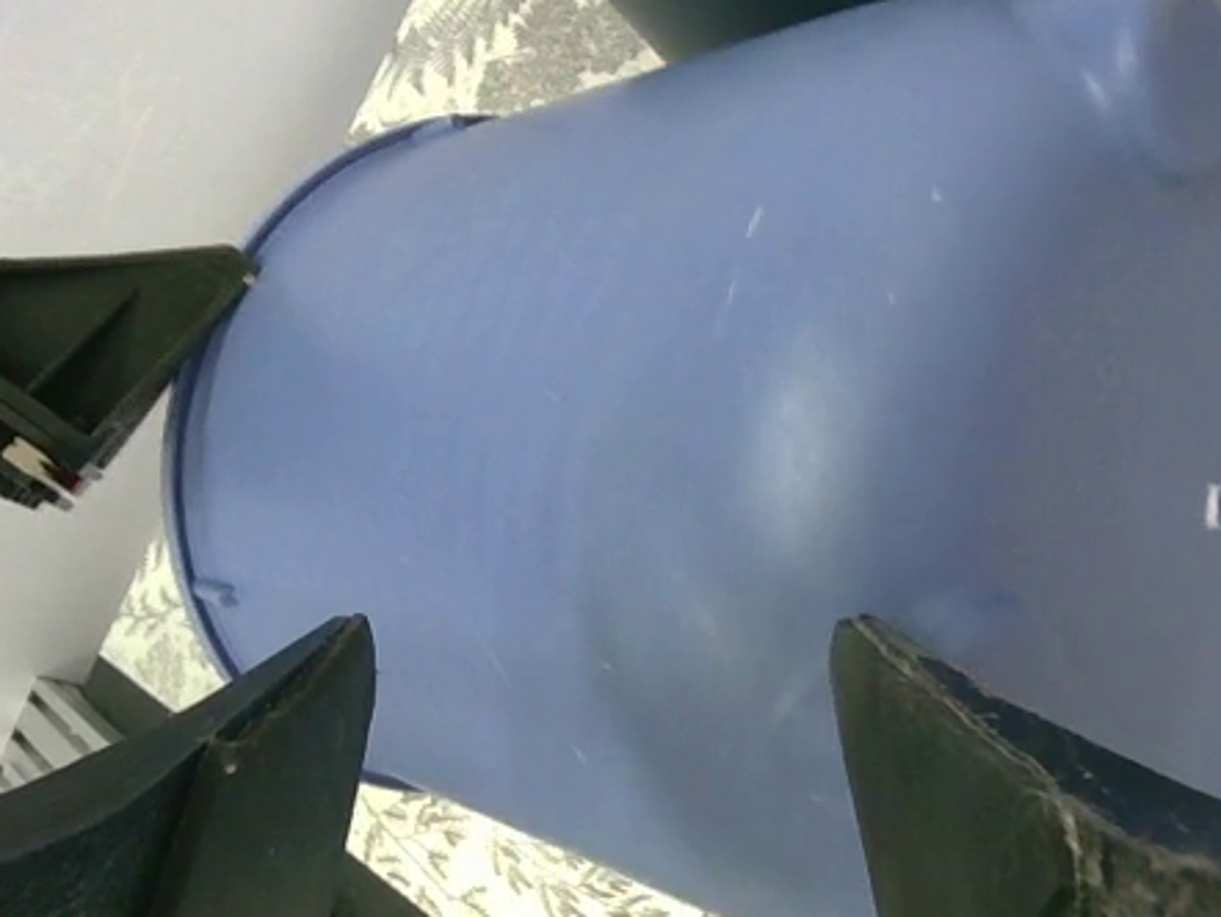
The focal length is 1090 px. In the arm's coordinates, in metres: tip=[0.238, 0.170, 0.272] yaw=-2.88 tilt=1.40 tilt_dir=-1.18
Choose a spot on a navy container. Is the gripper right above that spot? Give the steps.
Navy container: at (951, 316)
Going straight down, the gripper lands at: (710, 676)
Gap right in the image: about 0.049 m
Gap up in the image: about 0.043 m
Image right, in the arm's axes = (cos(yaw), sin(yaw)) = (cos(-2.88), sin(-2.88)) = (-0.966, -0.259)
Image up, in the arm's axes = (-sin(yaw), cos(yaw)) = (0.259, -0.966)
Move = gap right * image right + gap up * image up = 0.049 * (-0.966, -0.259) + 0.043 * (0.259, -0.966) = (-0.036, -0.054) m
Goal = tip + move = (0.238, 0.170) + (-0.036, -0.054) = (0.202, 0.116) m
Length of the move = sqrt((-0.036)^2 + (-0.054)^2) = 0.065 m
Lined up (within 0.02 m)? 0.065 >= 0.02, so no
